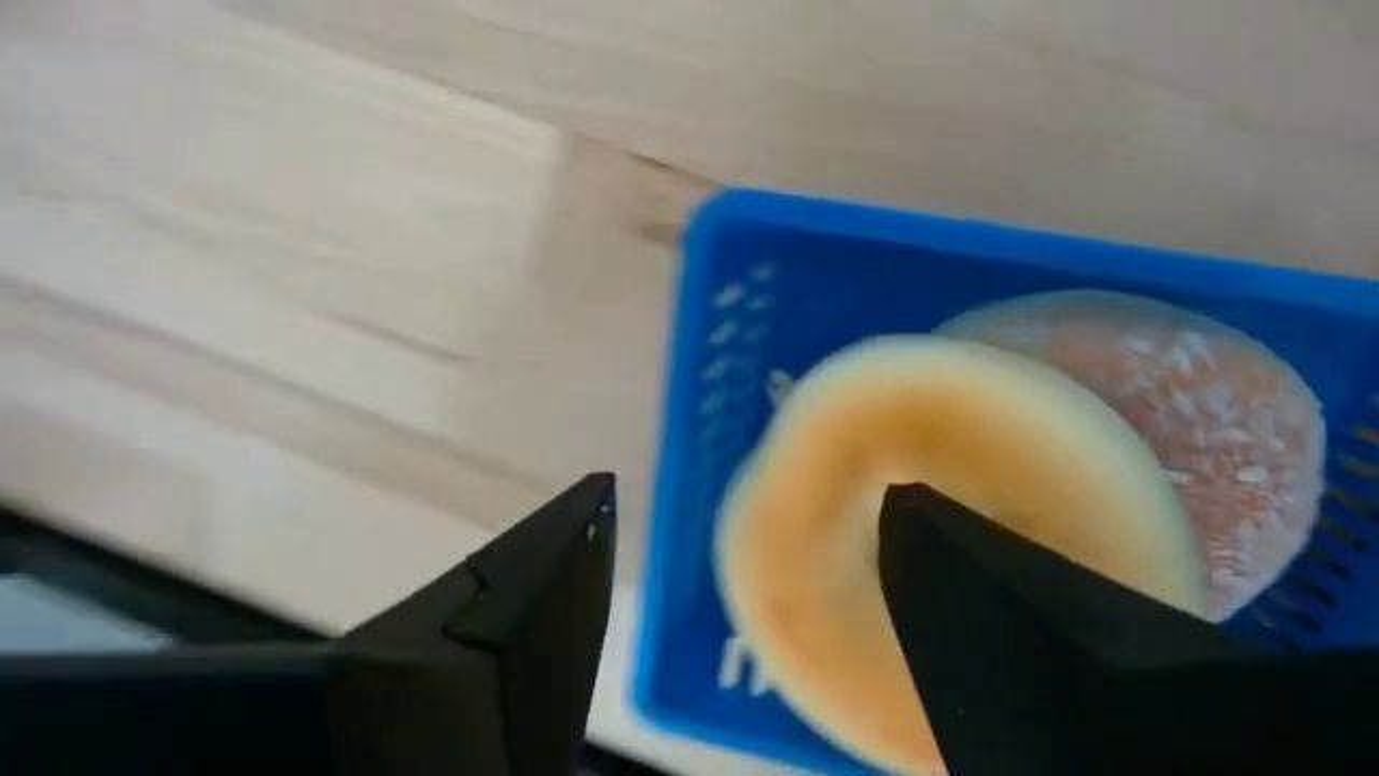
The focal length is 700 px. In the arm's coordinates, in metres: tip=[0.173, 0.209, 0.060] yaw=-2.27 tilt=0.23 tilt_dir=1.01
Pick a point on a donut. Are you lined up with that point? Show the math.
Donut: at (936, 410)
Spot straight below the gripper: (764, 463)
Error right in the image ≈ 0.027 m
Error up in the image ≈ 0.011 m
Image right, in the arm's axes = (cos(yaw), sin(yaw)) = (cos(-2.27), sin(-2.27)) = (-0.644, -0.765)
Image up, in the arm's axes = (-sin(yaw), cos(yaw)) = (0.765, -0.644)
Move = error right × image right + error up × image up = 0.027 × (-0.644, -0.765) + 0.011 × (0.765, -0.644) = (-0.009, -0.028) m
Target = tip + move = (0.173, 0.209) + (-0.009, -0.028) = (0.164, 0.181) m
Distance to move = √((-0.009)² + (-0.028)²) = 0.029 m
Lined up (within 0.02 m)? 0.029 ≥ 0.02, so no
